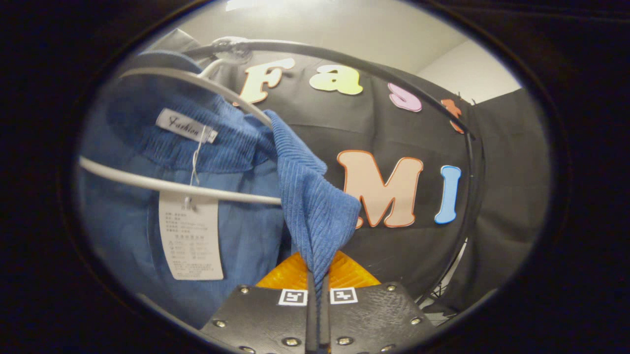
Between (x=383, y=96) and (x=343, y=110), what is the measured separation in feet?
0.81

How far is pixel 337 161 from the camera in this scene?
0.49 metres

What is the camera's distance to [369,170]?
19.07 inches

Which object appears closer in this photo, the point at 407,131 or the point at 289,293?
the point at 289,293

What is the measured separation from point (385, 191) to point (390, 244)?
0.753 feet

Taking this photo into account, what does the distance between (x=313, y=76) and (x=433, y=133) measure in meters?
0.62

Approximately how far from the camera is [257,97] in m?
0.53

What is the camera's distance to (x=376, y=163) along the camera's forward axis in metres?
0.49

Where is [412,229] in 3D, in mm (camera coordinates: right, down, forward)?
(364, 209, 494)

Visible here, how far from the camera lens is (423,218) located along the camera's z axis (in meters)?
0.50

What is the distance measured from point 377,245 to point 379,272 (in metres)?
0.15

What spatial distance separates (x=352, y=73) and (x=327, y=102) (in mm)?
284

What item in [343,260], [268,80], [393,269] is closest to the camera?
[343,260]

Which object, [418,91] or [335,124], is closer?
[335,124]

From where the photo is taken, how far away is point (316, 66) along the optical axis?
0.59m

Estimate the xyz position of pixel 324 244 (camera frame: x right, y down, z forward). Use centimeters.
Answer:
(0.6, 5.4, 11.0)

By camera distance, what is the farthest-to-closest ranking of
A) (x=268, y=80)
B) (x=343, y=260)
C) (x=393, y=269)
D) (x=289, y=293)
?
(x=268, y=80)
(x=393, y=269)
(x=343, y=260)
(x=289, y=293)

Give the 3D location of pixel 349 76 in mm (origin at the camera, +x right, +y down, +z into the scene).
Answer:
(156, -558, 579)

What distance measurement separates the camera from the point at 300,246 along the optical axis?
0.363ft

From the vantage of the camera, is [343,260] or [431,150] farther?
[431,150]

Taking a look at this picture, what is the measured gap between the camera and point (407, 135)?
529 millimetres

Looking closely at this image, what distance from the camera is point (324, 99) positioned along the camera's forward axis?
0.55 m

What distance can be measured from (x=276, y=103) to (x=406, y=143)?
531mm
